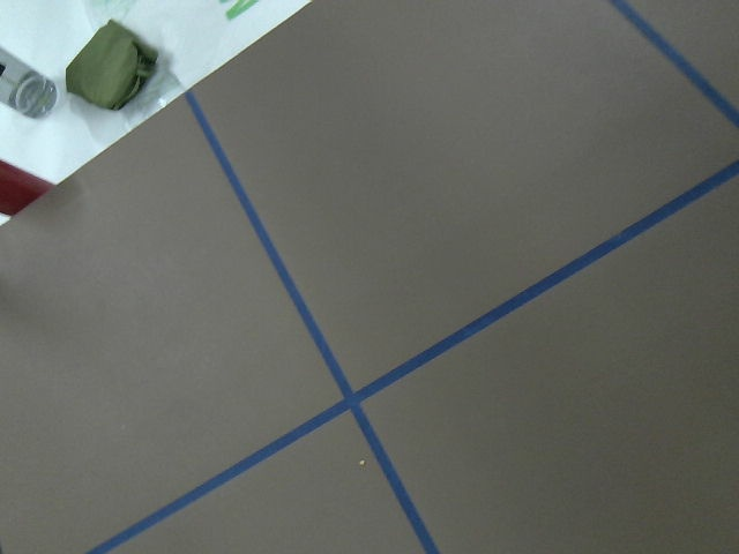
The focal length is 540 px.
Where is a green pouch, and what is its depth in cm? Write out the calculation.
Position in the image: (111, 65)
Endpoints: (85, 100), (137, 37)
Span in pixels = sqrt((137 - 85)**2 + (100 - 37)**2) = 82 px
Actual span ~ 11.2 cm
Distance from the camera = focal length * actual span / span in pixels = 540 * 11.2 / 82 = 73.8 cm
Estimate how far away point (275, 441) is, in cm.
48.2
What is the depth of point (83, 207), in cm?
60.9
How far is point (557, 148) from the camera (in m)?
0.47
